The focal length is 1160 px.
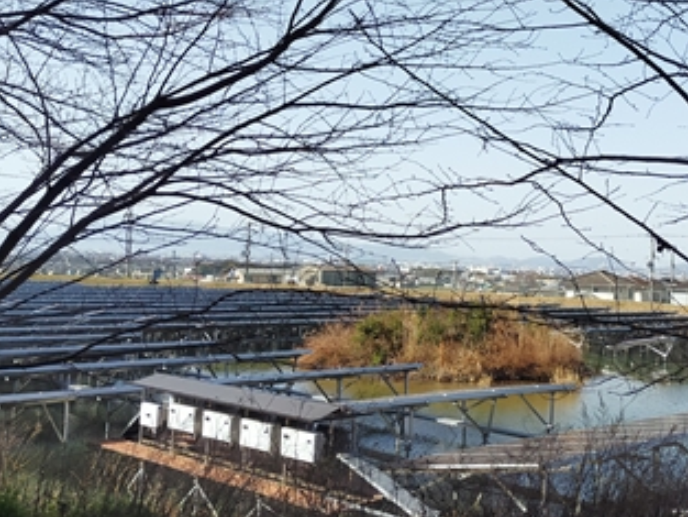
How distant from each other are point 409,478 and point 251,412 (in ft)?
6.42

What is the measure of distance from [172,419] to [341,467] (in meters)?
2.21

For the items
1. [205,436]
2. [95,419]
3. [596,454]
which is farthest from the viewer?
[95,419]

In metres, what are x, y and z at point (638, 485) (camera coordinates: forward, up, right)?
(5.60, -1.10, 1.43)

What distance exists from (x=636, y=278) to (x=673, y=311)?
0.78 meters

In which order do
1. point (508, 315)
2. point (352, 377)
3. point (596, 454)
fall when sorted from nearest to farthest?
point (508, 315)
point (596, 454)
point (352, 377)

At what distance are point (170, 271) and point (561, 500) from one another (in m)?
3.41

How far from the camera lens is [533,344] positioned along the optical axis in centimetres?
1364

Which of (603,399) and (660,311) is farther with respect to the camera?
(603,399)

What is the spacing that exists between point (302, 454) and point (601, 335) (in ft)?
12.5

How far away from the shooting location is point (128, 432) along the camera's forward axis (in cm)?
977

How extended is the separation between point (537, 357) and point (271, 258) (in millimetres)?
11435

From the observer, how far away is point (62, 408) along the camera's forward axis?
1005cm

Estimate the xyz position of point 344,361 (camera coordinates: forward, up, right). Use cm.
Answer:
(1524, -134, 1)

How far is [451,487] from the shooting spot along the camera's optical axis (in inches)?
242

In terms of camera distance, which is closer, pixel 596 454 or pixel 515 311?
pixel 515 311

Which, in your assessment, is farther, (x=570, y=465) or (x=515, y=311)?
(x=570, y=465)

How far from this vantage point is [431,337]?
14.3 meters

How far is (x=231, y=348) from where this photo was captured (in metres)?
3.01

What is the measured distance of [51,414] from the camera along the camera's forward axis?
970 cm

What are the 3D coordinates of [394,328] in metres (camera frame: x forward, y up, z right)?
(15.20, -0.92, 0.67)

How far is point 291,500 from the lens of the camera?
598 cm

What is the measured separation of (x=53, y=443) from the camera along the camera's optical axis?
9115mm
